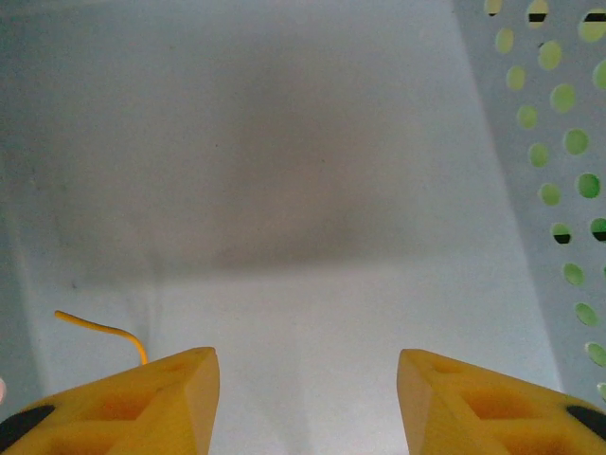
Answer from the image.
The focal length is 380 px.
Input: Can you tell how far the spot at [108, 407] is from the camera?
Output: 7.0 cm.
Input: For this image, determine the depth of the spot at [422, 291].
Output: 14.7 cm.
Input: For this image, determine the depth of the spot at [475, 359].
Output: 14.7 cm.
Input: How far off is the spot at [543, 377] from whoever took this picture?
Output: 14.7 cm.
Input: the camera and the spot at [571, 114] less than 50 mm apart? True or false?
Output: False.
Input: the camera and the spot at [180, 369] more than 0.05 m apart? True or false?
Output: True.
